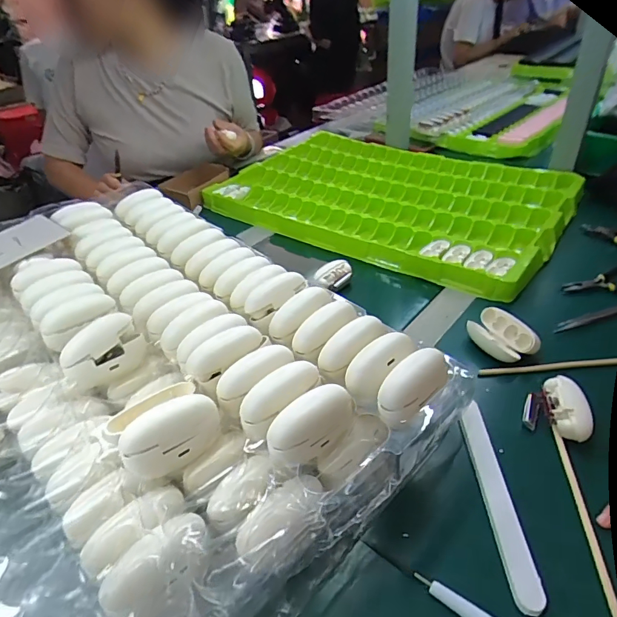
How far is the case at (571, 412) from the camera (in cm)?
39.0
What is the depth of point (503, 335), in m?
0.45
